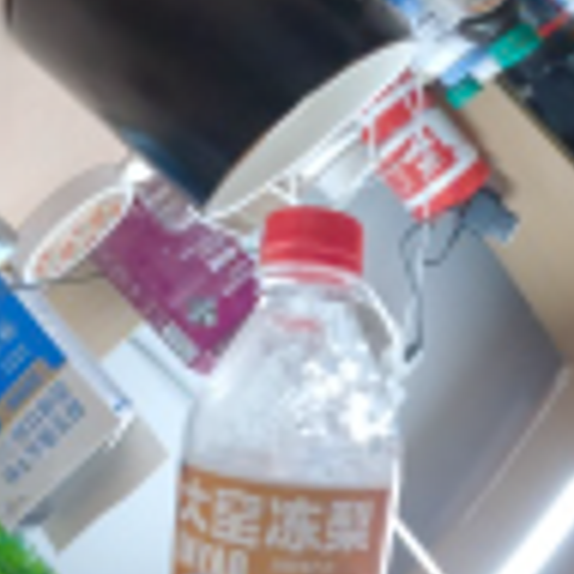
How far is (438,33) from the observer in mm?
360

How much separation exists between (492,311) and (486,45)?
496mm

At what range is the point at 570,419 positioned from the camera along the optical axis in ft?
1.756

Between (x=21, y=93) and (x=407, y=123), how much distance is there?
15.52 inches

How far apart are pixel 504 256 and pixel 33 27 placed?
2.000ft

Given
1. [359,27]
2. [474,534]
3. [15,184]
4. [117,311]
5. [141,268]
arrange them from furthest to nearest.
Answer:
[474,534] > [117,311] > [141,268] > [15,184] > [359,27]

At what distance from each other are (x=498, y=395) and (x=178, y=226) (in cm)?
53.0

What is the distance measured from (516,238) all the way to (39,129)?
0.541m

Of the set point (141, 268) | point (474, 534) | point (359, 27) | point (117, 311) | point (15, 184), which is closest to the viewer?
point (359, 27)

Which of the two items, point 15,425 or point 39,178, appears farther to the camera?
point 15,425

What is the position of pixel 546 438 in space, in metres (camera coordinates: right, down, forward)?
(0.305, 0.162, 0.544)

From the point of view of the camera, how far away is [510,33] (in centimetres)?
30.6

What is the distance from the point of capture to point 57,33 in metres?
0.131

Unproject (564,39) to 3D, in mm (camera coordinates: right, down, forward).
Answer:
(265, -257, 417)

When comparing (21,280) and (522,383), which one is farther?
(522,383)

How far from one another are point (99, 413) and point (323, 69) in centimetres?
25.9

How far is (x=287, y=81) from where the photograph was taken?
0.375 feet

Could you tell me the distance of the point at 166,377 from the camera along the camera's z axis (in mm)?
601

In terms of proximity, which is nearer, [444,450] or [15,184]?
[15,184]

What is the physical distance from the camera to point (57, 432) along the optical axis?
0.302 meters

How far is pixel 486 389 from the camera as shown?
2.331 feet

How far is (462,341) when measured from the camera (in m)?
0.717

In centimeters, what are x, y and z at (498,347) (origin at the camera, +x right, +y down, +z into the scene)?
(31.3, 7.9, 73.6)
